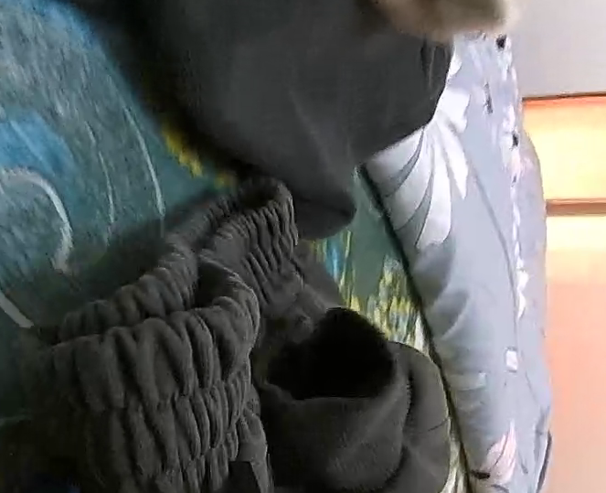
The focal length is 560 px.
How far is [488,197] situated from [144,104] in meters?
0.480

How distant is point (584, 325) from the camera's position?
163.8cm

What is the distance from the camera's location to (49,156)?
0.641 ft

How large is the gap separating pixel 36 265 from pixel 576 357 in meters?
1.724

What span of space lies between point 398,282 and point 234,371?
0.358 m

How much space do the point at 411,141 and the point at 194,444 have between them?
1.117ft

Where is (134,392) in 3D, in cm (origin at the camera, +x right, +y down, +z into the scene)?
(-3.4, 3.0, 10.9)

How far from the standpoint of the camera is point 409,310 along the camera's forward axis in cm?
49.1

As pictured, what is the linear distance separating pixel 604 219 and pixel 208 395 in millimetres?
2068

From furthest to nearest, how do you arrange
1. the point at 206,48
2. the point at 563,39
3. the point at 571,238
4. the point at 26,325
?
the point at 571,238
the point at 563,39
the point at 206,48
the point at 26,325

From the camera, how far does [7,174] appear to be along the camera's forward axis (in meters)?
0.178

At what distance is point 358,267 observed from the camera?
0.405 meters

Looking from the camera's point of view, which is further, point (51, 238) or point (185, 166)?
point (185, 166)

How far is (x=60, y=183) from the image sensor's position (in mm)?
199

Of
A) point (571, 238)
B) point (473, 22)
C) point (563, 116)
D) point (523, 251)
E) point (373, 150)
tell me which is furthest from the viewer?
point (563, 116)

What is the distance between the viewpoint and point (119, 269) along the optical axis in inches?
8.71

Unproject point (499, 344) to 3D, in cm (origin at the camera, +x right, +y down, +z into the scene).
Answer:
(23.2, 10.3, 61.9)

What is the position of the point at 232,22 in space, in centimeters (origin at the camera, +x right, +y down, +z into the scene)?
(-2.5, -9.7, 23.0)

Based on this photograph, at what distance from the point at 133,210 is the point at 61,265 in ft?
0.150

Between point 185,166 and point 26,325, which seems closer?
point 26,325

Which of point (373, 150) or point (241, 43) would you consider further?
point (373, 150)

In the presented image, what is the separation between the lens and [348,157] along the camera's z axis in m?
0.359

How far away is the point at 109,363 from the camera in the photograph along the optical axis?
0.108 metres
